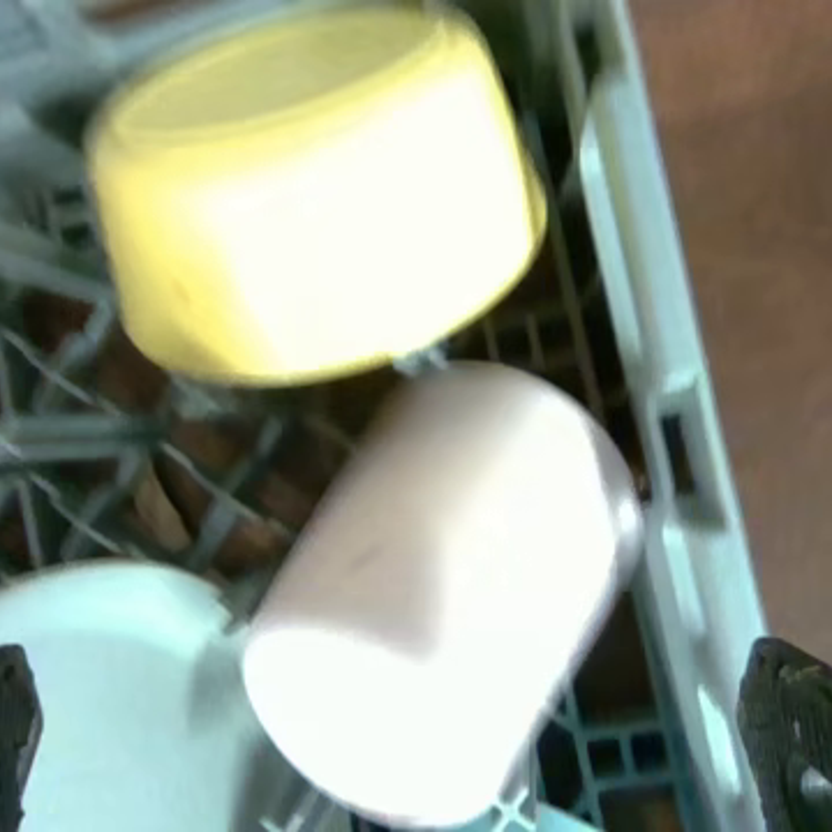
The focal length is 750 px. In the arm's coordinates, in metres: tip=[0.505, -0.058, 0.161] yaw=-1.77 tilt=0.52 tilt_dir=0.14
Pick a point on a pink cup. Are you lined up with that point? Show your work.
Pink cup: at (440, 576)
Going straight down, the gripper lands at: (435, 609)
Gap right in the picture ≈ 0.001 m
Gap up in the picture ≈ 0.005 m
Picture right, in the arm's axes = (cos(yaw), sin(yaw)) = (cos(-1.77), sin(-1.77)) = (-0.198, -0.980)
Picture up, in the arm's axes = (-sin(yaw), cos(yaw)) = (0.980, -0.198)
Move = gap right * picture right + gap up * picture up = 0.001 * (-0.198, -0.980) + 0.005 * (0.980, -0.198) = (0.005, -0.002) m
New position = tip + move = (0.505, -0.058) + (0.005, -0.002) = (0.510, -0.060) m
Distance to move = sqrt(0.005^2 + (-0.002)^2) = 0.005 m
Lined up (within 0.02 m)? 0.005 < 0.02, so yes
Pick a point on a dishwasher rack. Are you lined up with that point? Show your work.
Dishwasher rack: at (648, 347)
Going straight down, the gripper lands at: (435, 609)
Gap right in the picture ≈ 0.041 m
Gap up in the picture ≈ 0.050 m
Picture right, in the arm's axes = (cos(yaw), sin(yaw)) = (cos(-1.77), sin(-1.77)) = (-0.198, -0.980)
Picture up, in the arm's axes = (-sin(yaw), cos(yaw)) = (0.980, -0.198)
Move = gap right * picture right + gap up * picture up = 0.041 * (-0.198, -0.980) + 0.050 * (0.980, -0.198) = (0.041, -0.050) m
New position = tip + move = (0.505, -0.058) + (0.041, -0.050) = (0.546, -0.108) m
Distance to move = sqrt(0.041^2 + (-0.050)^2) = 0.065 m
Lined up (within 0.02 m)? 0.065 >= 0.02, so no
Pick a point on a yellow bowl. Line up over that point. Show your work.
Yellow bowl: at (313, 188)
Going straight down, the gripper lands at: (435, 609)
Gap right in the picture ≈ -0.024 m
Gap up in the picture ≈ 0.080 m
Picture right, in the arm's axes = (cos(yaw), sin(yaw)) = (cos(-1.77), sin(-1.77)) = (-0.198, -0.980)
Picture up, in the arm's axes = (-sin(yaw), cos(yaw)) = (0.980, -0.198)
Move = gap right * picture right + gap up * picture up = -0.024 * (-0.198, -0.980) + 0.080 * (0.980, -0.198) = (0.083, 0.008) m
New position = tip + move = (0.505, -0.058) + (0.083, 0.008) = (0.588, -0.050) m
Distance to move = sqrt(0.083^2 + 0.008^2) = 0.083 m
Already lined up (within 0.02 m)? 0.083 >= 0.02, so no
